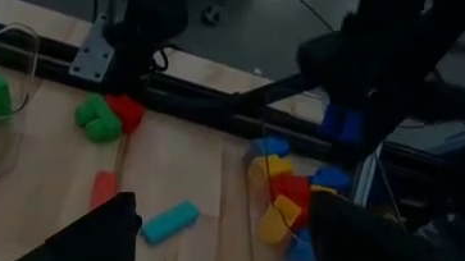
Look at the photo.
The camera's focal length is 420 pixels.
In the left-right direction, how far is the small blue block at column 176, row 219 from the fingers? Roughly is fine. Say it as you would aloud.
Answer: Left by three centimetres.
how far ahead along the gripper direction is the small blue block at column 176, row 219
Roughly is fine. Say it as you would aloud.
Answer: Thirty-three centimetres.
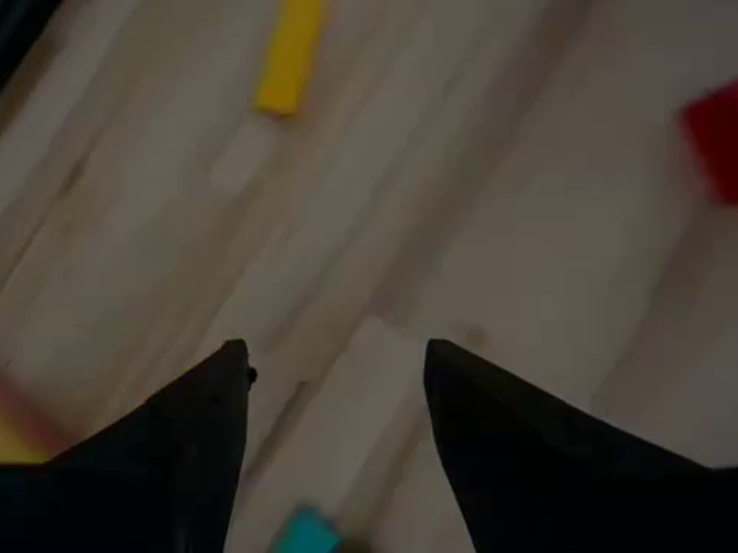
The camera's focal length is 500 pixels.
In the left-right direction, how far is the long yellow block at column 300, row 23 from the fingers? Roughly is fine. Say it as you would aloud.
Answer: Left by one centimetre.
how far ahead along the gripper direction is the long yellow block at column 300, row 23
Roughly is fine. Say it as you would aloud.
Answer: Twenty-one centimetres.
